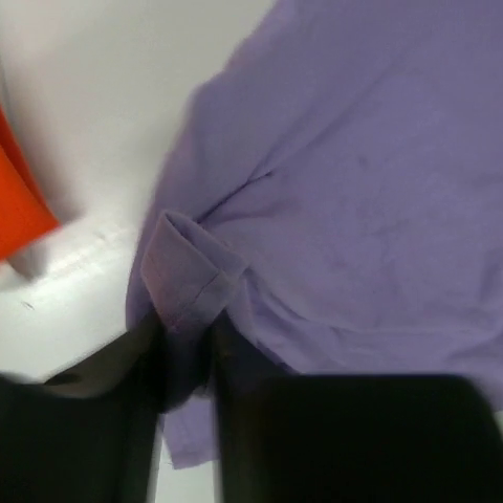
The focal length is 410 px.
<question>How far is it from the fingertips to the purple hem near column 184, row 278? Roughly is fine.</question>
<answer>2 cm.</answer>
